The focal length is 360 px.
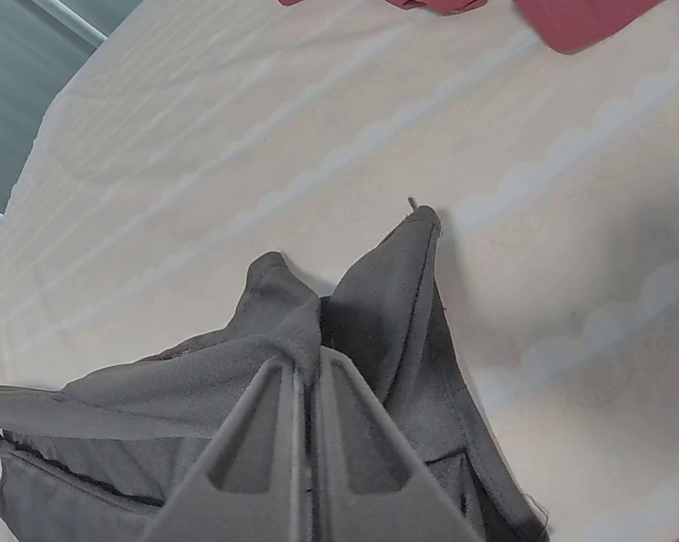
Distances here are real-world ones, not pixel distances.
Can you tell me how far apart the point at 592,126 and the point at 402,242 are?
0.373ft

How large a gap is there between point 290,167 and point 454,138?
116 millimetres

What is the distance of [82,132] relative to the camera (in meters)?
0.58

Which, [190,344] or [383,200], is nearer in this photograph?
[383,200]

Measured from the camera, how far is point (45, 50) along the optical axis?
1.04 m

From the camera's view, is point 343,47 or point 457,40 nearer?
point 457,40

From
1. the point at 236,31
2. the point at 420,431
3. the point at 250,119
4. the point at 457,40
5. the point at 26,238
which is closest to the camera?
the point at 420,431

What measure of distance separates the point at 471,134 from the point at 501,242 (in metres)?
0.06

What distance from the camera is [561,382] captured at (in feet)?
0.46

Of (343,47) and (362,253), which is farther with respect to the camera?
(343,47)

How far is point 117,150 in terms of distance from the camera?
1.424 ft

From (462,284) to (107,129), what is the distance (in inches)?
23.71

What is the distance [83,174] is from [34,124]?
1.57 m

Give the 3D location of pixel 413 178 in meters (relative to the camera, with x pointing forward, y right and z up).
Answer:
(0.196, 0.042, 0.050)

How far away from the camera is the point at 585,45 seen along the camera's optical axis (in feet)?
0.51

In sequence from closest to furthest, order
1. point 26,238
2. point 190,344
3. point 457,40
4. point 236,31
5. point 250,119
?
point 457,40
point 190,344
point 250,119
point 236,31
point 26,238

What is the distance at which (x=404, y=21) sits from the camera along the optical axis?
22.6 cm

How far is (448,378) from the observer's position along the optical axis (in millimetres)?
159

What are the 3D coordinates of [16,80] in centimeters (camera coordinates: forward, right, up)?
(110.3, -153.6, 80.8)

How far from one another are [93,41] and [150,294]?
1.54m

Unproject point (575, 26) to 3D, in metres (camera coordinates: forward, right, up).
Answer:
(0.147, 0.136, 0.123)

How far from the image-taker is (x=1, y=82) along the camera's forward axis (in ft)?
3.52

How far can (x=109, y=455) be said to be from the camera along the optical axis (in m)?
0.24
